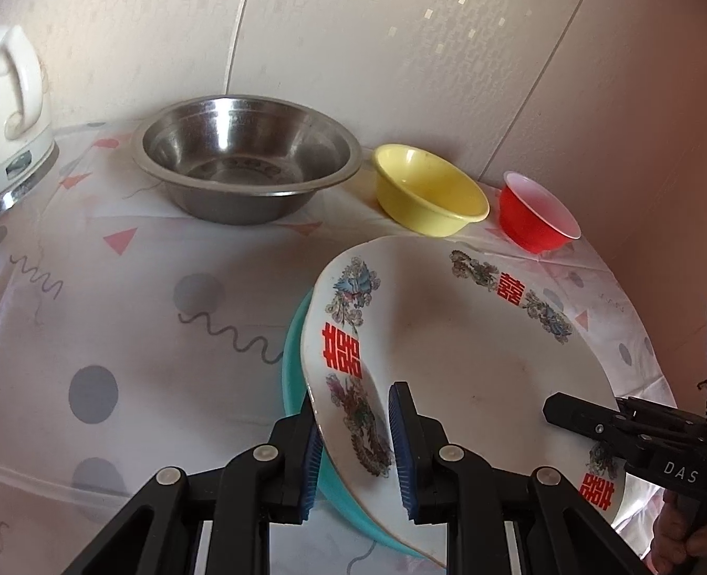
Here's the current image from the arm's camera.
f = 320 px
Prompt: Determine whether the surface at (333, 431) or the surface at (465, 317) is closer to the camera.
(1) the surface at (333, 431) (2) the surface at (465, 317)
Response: 1

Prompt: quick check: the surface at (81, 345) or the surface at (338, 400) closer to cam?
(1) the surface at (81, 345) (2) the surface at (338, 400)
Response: 2

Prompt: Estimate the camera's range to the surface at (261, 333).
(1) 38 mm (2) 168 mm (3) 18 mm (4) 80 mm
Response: 2

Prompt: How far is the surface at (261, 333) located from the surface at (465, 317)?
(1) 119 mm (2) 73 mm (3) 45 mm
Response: 1

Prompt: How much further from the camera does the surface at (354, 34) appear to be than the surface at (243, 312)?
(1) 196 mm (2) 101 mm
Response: 2

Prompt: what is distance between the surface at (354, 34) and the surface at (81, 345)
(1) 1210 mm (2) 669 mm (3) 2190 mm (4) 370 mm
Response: 4

